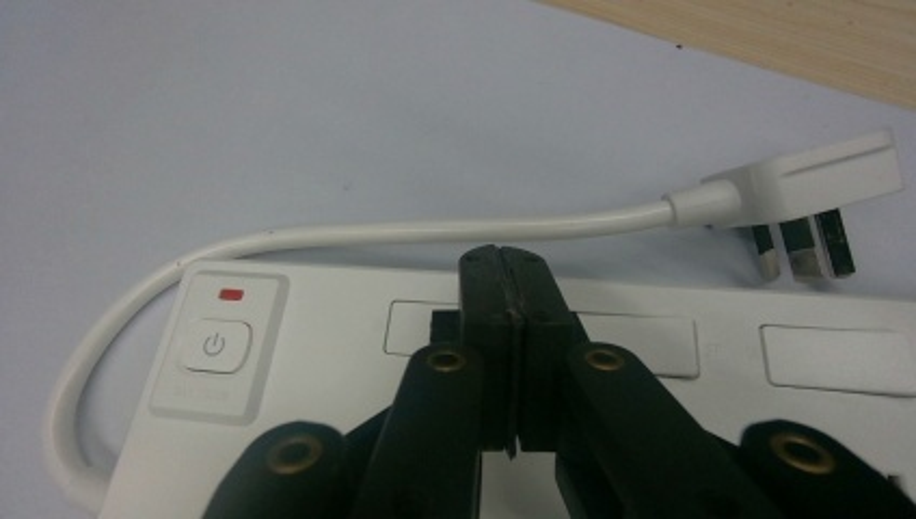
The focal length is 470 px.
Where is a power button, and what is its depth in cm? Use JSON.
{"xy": [217, 340], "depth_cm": 12.0}
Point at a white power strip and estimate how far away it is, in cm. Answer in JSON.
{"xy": [290, 340], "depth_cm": 11.9}
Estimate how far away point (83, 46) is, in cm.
21.4
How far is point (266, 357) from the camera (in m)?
0.117
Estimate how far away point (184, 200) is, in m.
0.172
